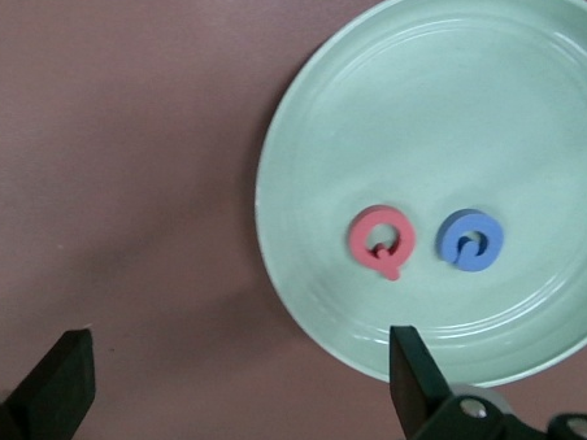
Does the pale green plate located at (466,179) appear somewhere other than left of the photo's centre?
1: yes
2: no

1

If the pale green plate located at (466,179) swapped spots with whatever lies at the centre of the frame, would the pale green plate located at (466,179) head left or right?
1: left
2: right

1

